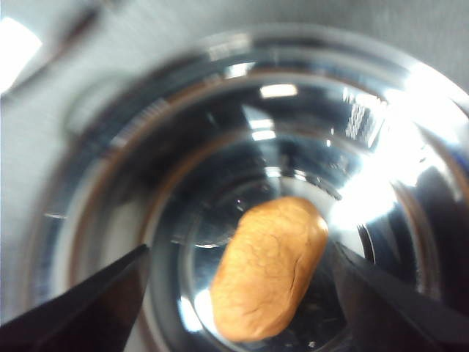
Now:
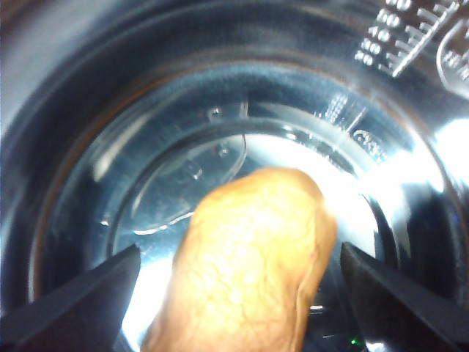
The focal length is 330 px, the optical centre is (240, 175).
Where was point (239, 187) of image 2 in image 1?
[267, 205]
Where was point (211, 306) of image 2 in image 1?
[248, 266]
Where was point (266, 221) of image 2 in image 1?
[280, 224]
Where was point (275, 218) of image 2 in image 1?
[286, 222]
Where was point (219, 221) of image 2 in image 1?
[255, 222]
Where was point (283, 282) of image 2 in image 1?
[288, 257]
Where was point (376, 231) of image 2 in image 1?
[364, 246]
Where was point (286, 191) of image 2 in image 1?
[293, 209]
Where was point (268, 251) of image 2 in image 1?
[281, 240]
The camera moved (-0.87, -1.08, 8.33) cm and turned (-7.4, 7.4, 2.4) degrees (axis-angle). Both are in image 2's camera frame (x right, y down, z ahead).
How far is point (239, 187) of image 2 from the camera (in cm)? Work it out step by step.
Same point in image 1: (267, 205)
Lens distortion: small
With the camera's turn undone = (267, 205) rotated by (7.4, -7.4, -2.4) degrees = (225, 162)
Disparity in y = 162 - 187 = -25 px
Pixels from centre = 162 - 175 = -13 px
Depth = (focal length * move down - pixels from centre * move ahead) / disparity = (330 * (-1.08) - (-13) * 8.33) / (-25) = (-356.4 - (-108.29)) / (-25) = -248.11 / (-25) = 9.9 cm
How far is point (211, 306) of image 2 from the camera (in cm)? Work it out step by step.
Same point in image 1: (248, 266)
Lens distortion: small
With the camera's turn undone = (248, 266) rotated by (7.4, -7.4, -2.4) degrees = (208, 222)
Disparity in y = 222 - 306 = -84 px
Pixels from centre = 222 - 175 = 47 px
Depth = (focal length * move down - pixels from centre * move ahead) / disparity = (330 * (-1.08) - 47 * 8.33) / (-84) = (-356.4 - 391.51) / (-84) = -747.91 / (-84) = 8.9 cm
